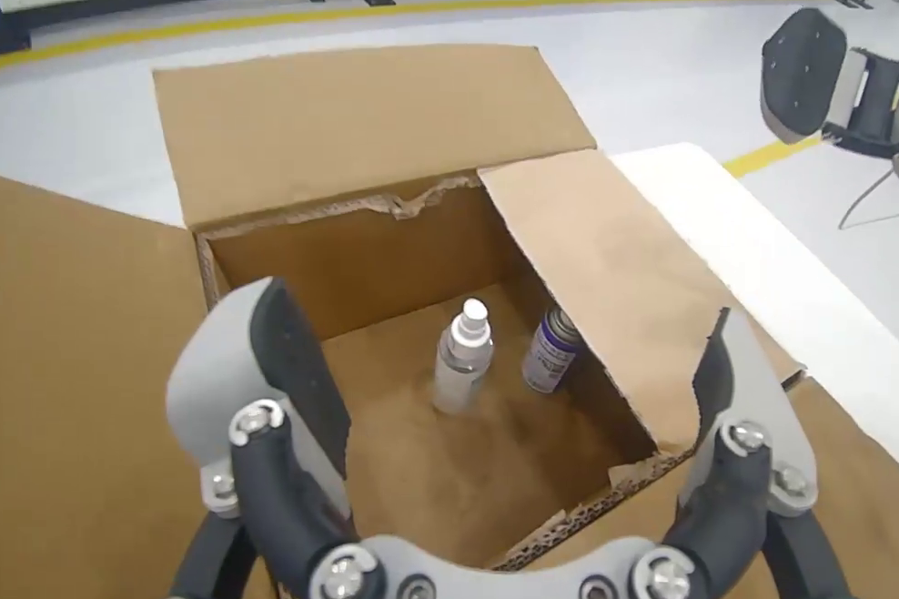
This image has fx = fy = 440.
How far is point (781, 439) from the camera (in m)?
0.085
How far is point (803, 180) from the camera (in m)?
1.843
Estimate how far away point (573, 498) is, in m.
0.346
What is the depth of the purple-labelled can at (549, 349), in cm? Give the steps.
Actual size ≈ 3.6 cm
Endpoints: (532, 339), (571, 363)
Size in pixels = √((571 − 532)² + (363 − 339)²) = 46 px
Depth = focal length × actual size / size in pixels = 440 × 3.6 / 46 = 34.4 cm
